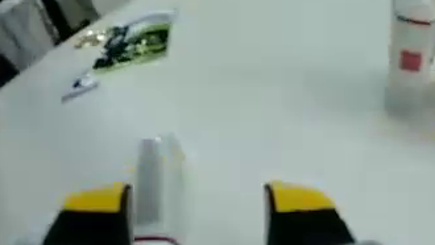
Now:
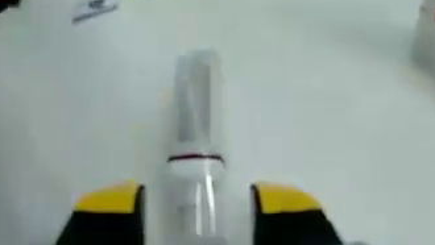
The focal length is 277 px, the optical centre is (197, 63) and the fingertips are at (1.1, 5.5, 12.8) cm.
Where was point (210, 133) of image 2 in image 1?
[163, 219]
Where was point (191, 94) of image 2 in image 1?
[149, 181]
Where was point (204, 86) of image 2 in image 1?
[159, 175]
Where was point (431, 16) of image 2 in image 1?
[396, 63]
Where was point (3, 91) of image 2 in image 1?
[3, 171]
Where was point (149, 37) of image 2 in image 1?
[125, 116]
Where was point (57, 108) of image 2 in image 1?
[48, 188]
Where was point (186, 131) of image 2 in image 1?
[145, 214]
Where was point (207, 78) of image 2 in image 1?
[161, 168]
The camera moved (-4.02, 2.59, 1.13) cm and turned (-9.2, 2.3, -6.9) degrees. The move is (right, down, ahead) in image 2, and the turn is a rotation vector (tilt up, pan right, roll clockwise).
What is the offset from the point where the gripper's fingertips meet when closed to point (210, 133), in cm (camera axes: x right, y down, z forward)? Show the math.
In image 1: (163, 219)
Lens distortion: too large to triangulate
Estimated depth ≈ 13.3 cm
Right of the camera = (x - centre x) · depth / focal length = (210 - 197) · 13.3 / 277 = 0.6 cm
Down from the camera = (y - centre y) · depth / focal length = (133 - 63) · 13.3 / 277 = 3.4 cm
From the fingertips = (right, down, depth) - fingertips = (0.6, 3.4, 13.3) - (1.1, 5.5, 12.8) = (-0.5, -2.1, 0.5) cm
Between the fingers? no
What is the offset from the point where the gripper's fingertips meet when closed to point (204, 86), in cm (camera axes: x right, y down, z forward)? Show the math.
In image 1: (159, 175)
Lens distortion: small
With the camera's turn undone = (159, 175) rotated by (9.2, -2.3, 6.9) degrees = (140, 121)
Shift in x = 140 - 204 = -64 px
Pixels from centre = 140 - 197 = -57 px
Depth = (focal length · move right - pixels from centre · move ahead) / shift = (277 · (-4.02) - (-57) · 1.13) / (-64) = (-1113.54 - (-64.41)) / (-64) = -1049.13 / (-64) = 16.4 cm
Right of the camera = (x - centre x) · depth / focal length = (204 - 197) · 16.4 / 277 = 0.4 cm
Down from the camera = (y - centre y) · depth / focal length = (86 - 63) · 16.4 / 277 = 1.4 cm
From the fingertips = (right, down, depth) - fingertips = (0.4, 1.4, 16.4) - (1.1, 5.5, 12.8) = (-0.7, -4.1, 3.6) cm
Between the fingers? no
